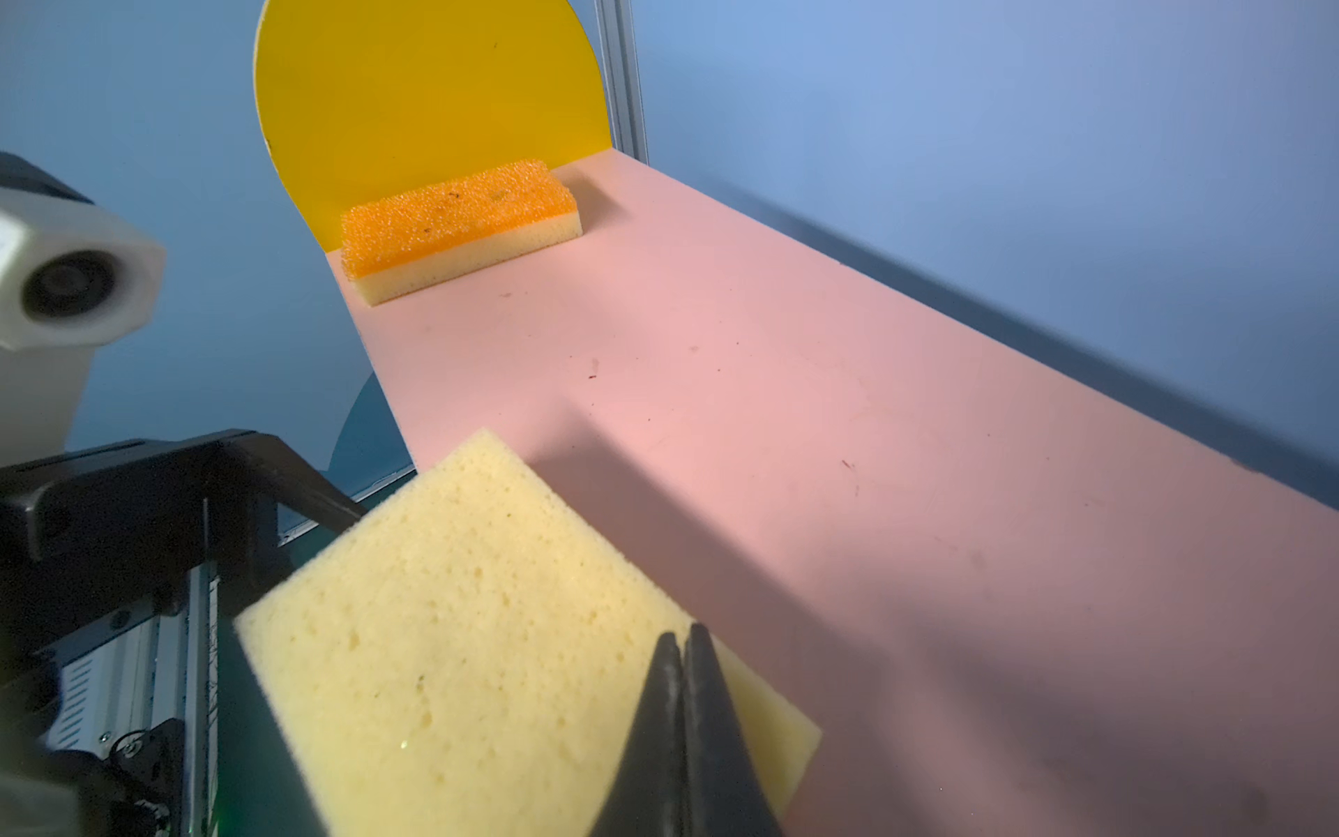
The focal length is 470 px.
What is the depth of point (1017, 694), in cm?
11.1
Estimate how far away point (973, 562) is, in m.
0.13
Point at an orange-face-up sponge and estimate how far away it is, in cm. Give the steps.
Position in the image: (420, 236)
Edge pixels: (342, 263), (566, 187)
Apparent span = √((566 − 342)² + (263 − 187)²) = 237 px
Actual span ≈ 11.8 cm
Distance from the camera = focal length × actual span ÷ apparent span = 470 × 11.8 ÷ 237 = 23.4 cm
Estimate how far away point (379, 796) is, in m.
0.09
